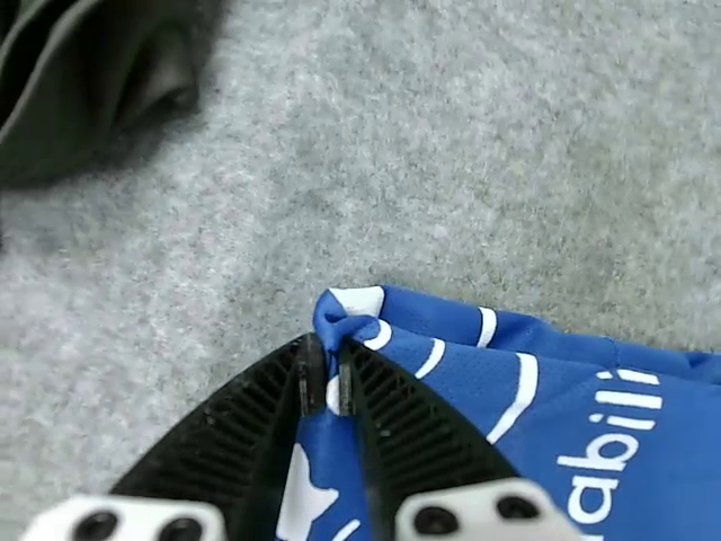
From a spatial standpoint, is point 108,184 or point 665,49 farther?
point 665,49

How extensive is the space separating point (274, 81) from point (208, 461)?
0.12 metres

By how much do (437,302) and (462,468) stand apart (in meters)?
0.06

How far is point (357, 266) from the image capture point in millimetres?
158

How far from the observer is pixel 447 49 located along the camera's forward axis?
170 millimetres

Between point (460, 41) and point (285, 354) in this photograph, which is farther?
point (460, 41)

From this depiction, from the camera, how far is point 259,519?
8.5 centimetres

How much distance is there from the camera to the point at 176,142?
15.6cm

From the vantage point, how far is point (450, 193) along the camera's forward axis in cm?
16.5

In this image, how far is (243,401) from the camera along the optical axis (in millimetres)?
102

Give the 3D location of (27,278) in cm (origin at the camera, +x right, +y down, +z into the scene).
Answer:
(-9.2, 0.4, 14.8)

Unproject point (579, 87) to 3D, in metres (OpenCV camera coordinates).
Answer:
(0.079, -0.060, 0.175)

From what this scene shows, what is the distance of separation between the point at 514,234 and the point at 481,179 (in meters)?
0.02

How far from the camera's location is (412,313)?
14.3 cm

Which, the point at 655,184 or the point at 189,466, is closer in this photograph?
the point at 189,466

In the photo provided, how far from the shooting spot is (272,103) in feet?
0.53

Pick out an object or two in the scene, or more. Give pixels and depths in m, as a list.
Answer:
- dark green garment [79, 79]: 0.125 m
- blue shirt [507, 407]: 0.142 m

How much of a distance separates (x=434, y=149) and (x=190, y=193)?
7.8 cm
